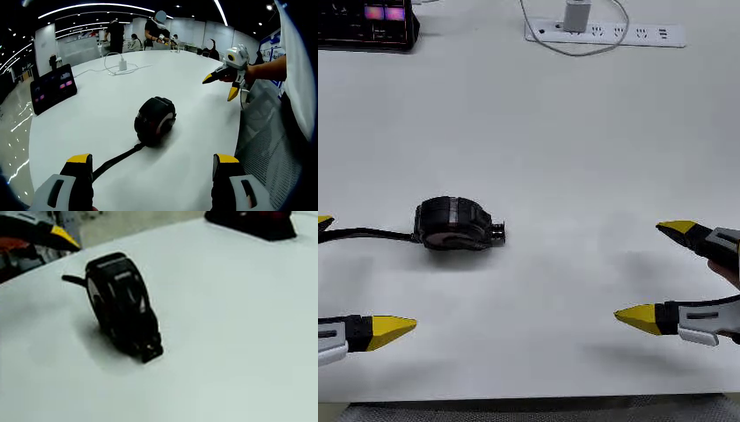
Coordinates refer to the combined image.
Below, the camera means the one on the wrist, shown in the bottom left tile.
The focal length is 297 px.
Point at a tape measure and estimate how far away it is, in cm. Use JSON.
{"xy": [122, 302], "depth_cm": 26.2}
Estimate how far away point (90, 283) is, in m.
0.281
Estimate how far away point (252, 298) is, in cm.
35.2
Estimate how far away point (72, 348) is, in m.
0.303
